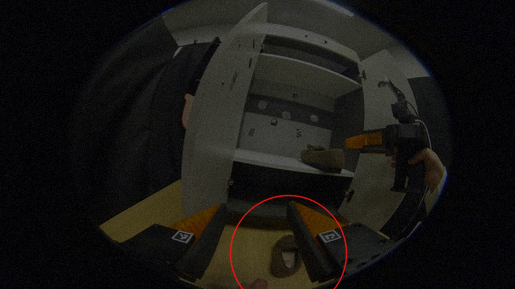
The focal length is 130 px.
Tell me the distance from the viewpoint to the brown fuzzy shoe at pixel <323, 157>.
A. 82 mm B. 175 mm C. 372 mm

C

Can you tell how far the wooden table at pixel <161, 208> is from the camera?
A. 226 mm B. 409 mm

B

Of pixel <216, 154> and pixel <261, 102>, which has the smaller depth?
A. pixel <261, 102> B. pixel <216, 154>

B

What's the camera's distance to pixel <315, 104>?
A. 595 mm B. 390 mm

A

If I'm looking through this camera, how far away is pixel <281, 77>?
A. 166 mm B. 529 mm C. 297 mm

B

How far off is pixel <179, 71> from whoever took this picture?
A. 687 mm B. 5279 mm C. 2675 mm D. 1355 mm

A

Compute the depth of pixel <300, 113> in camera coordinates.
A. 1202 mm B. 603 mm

B

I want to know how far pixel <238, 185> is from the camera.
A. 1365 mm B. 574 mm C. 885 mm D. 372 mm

B

